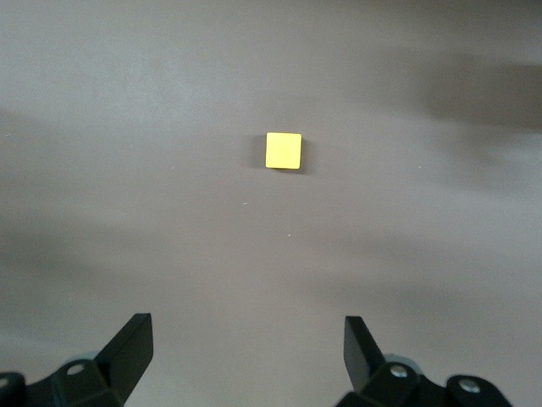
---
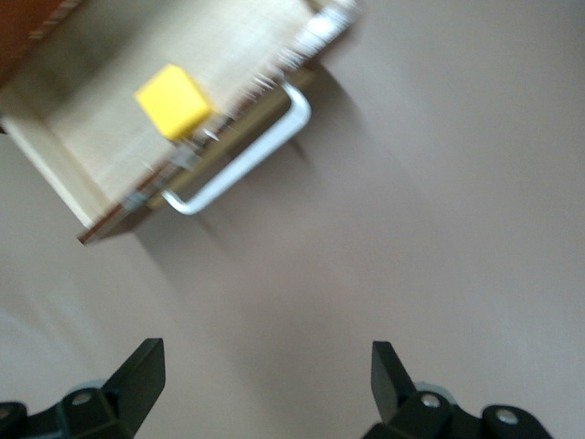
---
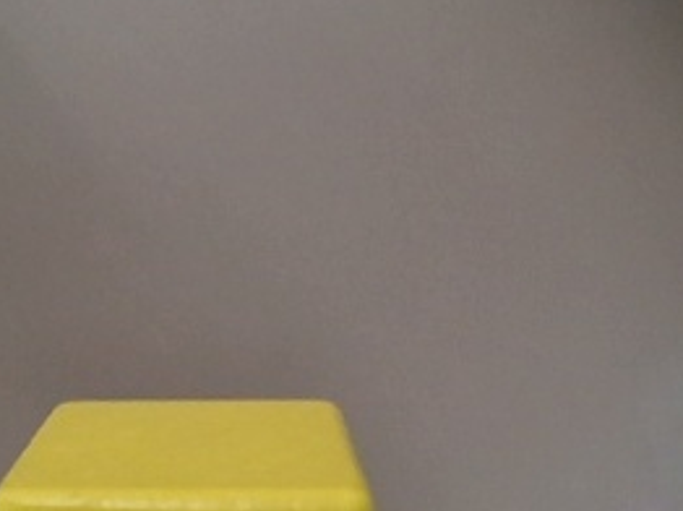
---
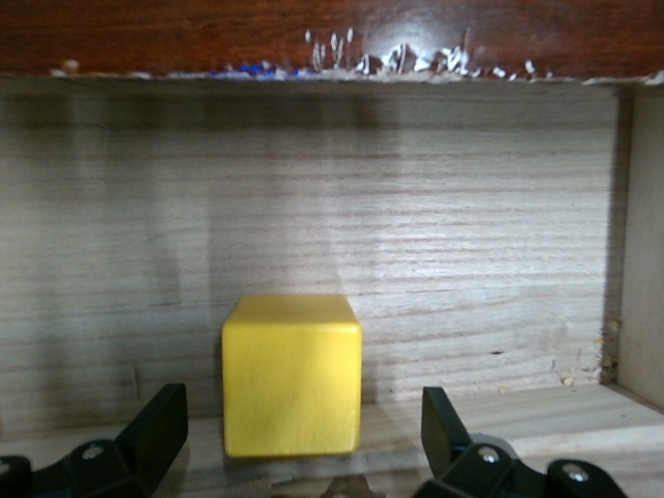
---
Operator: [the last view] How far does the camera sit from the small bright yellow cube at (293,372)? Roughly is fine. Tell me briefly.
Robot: 6 in or so.
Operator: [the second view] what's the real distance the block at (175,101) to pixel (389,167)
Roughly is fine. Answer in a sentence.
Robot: That's roughly 11 in.
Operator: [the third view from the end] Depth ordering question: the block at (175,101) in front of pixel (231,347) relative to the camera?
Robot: Yes.
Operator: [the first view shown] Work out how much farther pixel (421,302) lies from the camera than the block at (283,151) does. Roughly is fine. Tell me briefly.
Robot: Around 3 in deeper.
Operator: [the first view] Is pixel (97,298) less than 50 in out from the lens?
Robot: Yes.
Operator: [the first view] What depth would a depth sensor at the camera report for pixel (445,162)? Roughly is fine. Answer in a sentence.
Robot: I'd estimate 20 in.
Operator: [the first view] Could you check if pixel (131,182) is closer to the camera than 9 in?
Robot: No.
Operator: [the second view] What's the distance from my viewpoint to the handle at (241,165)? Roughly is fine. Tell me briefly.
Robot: Somewhere near 14 in.
